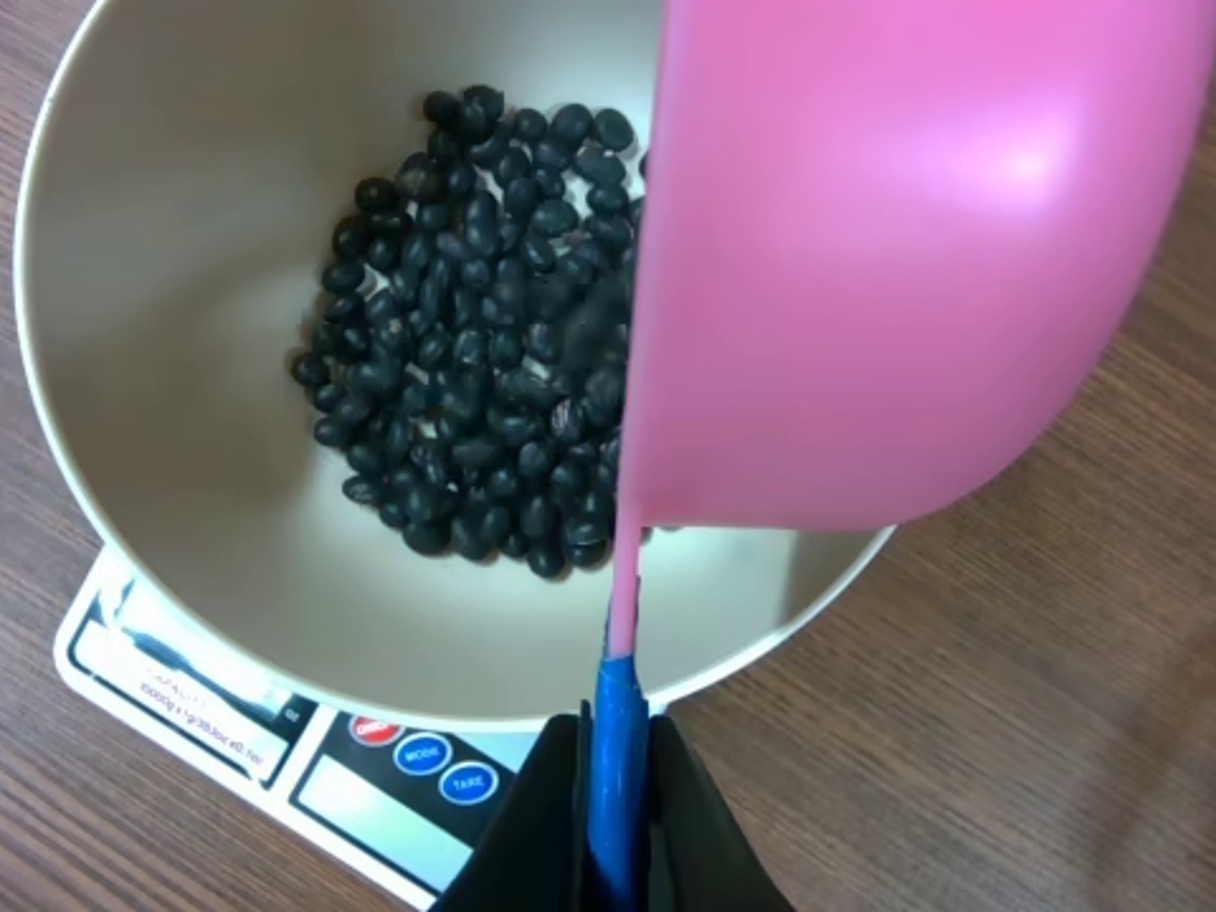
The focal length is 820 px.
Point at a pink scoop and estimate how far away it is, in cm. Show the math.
Position in the image: (920, 153)
Edges: (641, 253), (1142, 268)
Size in the image = sqrt((1142 - 641)^2 + (268 - 253)^2) = 501 px
Actual size ≈ 4.0 cm
Depth = focal length * actual size / size in the image = 820 * 4.0 / 501 = 6.5 cm
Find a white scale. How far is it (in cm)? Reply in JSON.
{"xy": [381, 789], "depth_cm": 21.7}
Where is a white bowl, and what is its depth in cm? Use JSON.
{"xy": [229, 102], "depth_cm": 17.1}
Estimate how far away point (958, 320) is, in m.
0.066
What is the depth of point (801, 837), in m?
0.233
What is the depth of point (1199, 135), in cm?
24.7
